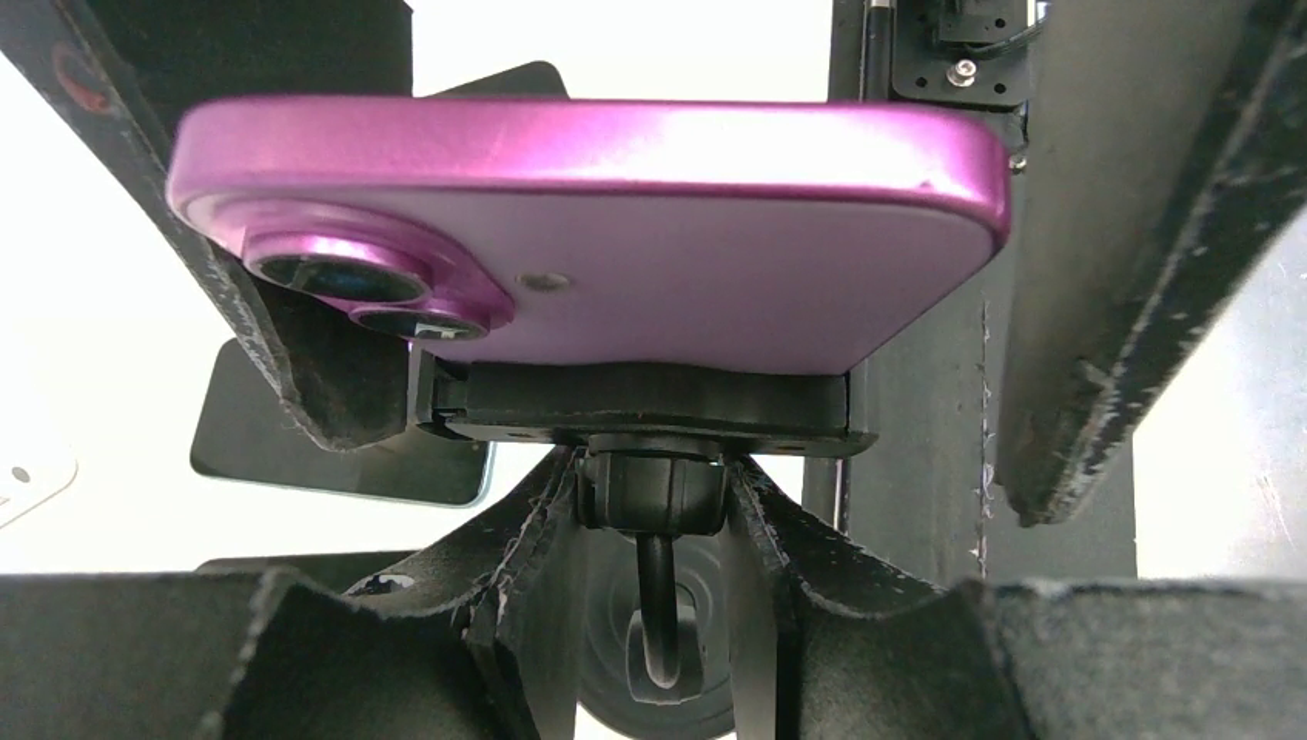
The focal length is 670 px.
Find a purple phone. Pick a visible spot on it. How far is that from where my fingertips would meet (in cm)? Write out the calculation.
Where the fingertips would meet: pixel (655, 460), depth ~ 14.9 cm
Purple phone: pixel (617, 232), depth ~ 5.6 cm
Ahead = object depth - fingertip depth = 5.6 - 14.9 = -9.3 cm
Right of the fingertips ~ -0.2 cm
Down from the fingertips ~ -3.1 cm
Straight-line distance = sqrt(ahead**2 + right**2 + down**2) = sqrt((-9.3)**2 + (-0.2)**2 + (-3.1)**2) = 9.8 cm
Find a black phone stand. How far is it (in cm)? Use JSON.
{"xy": [649, 407], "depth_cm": 9.9}
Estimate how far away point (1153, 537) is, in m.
0.292
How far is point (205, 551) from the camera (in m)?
0.311
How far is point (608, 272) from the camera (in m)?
0.065
